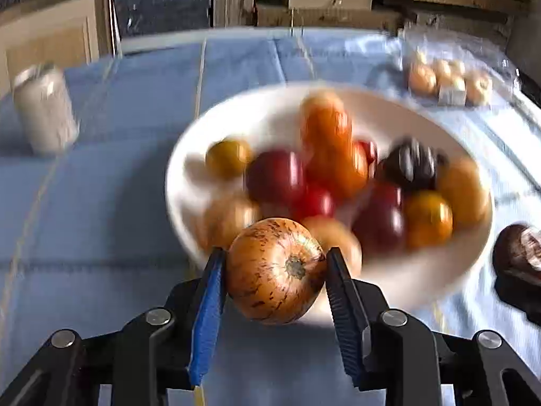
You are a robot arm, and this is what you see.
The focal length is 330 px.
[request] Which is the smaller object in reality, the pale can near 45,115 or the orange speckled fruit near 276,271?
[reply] The orange speckled fruit
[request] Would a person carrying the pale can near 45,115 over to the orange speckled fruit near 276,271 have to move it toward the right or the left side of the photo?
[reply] Right
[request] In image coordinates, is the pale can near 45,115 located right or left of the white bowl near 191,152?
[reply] Left
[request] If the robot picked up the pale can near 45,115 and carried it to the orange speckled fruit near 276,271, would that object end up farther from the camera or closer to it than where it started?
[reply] Closer
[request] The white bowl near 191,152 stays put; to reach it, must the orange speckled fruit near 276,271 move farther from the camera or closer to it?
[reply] Farther
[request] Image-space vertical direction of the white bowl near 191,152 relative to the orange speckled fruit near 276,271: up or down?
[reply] Up
